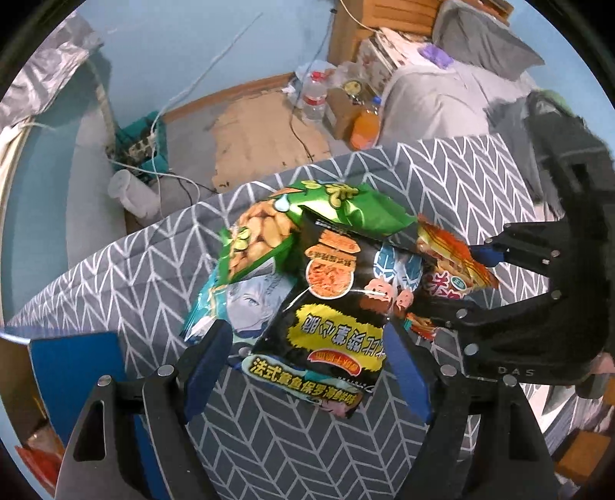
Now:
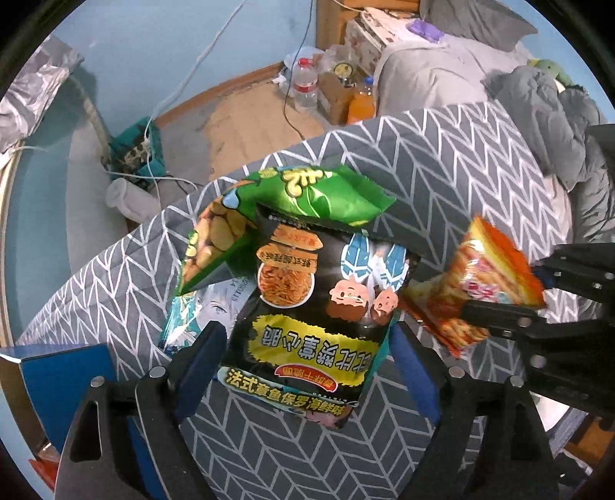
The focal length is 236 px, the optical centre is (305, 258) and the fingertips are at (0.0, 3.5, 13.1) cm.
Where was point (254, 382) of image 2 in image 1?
[277, 371]
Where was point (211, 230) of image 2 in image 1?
[263, 228]
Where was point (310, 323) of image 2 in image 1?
[345, 314]
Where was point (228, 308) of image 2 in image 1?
[262, 301]
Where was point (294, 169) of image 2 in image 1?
[333, 184]
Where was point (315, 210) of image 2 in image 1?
[350, 221]
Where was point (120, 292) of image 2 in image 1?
[139, 280]
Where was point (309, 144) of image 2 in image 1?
[336, 162]
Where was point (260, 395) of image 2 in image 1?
[282, 384]
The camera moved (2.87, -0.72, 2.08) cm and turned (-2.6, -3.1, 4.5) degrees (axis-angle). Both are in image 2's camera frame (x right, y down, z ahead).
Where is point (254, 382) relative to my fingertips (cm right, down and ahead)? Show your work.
In image 1: (277, 371)
Lens distortion: too large to triangulate
Depth by eye ≈ 13.8 cm
Right of the camera ≈ -3.4 cm
Down from the camera ≈ 8.2 cm
Offset = (right, down, depth) − fingertips = (-3.4, 8.2, 13.8) − (0.0, 3.5, 13.1) = (-3.4, 4.7, 0.7) cm
Between the fingers? no
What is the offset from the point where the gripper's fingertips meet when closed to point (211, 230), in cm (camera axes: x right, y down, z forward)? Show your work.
In image 1: (263, 228)
Lens distortion: small
Without the rotation = (263, 228) rotated by (2.6, 3.1, -4.5) degrees = (273, 220)
Disparity in x = 273 − 211 = 62 px
Pixels from centre = 273 − 305 = -32 px
Depth = (focal length × move right − pixels from centre × move ahead) ÷ disparity = (236 × 2.87 − (-32) × 2.08) ÷ 62 = (677.32 − (-66.56)) ÷ 62 = 743.88 ÷ 62 = 12.0 cm
Right of the camera ≈ -5.1 cm
Down from the camera ≈ -1.5 cm
Offset = (right, down, depth) − fingertips = (-5.1, -1.5, 12.0) − (0.0, 3.5, 13.1) = (-5.1, -5.0, -1.1) cm
Between the fingers? no
